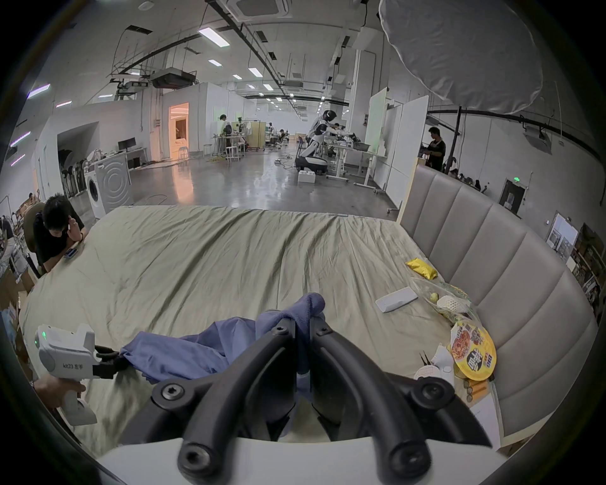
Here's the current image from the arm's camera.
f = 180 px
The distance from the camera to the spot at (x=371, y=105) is 3.1 m.
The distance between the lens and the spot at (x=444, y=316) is 0.4 m.
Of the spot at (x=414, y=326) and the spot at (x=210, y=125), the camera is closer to the spot at (x=414, y=326).
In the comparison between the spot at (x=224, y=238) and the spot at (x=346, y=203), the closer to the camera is the spot at (x=224, y=238).
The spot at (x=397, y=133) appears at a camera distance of 2.5 m.
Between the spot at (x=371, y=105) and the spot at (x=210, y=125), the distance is 5.5 m.
